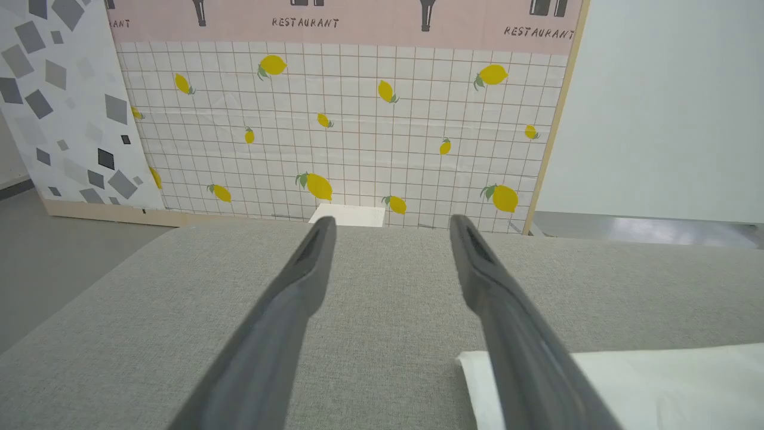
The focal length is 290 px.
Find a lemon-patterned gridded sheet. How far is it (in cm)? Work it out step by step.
Position in the image: (287, 127)
Endpoints: (137, 123), (545, 144)
Span in pixels = sqrt((545 - 137)^2 + (144 - 123)^2) = 409 px
Real span ≈ 125.6 cm
Distance from the camera = focal length * real span / span in pixels = 290 * 125.6 / 409 = 89.1 cm
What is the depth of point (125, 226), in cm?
111.1
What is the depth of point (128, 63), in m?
0.831
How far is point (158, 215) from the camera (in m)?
1.080
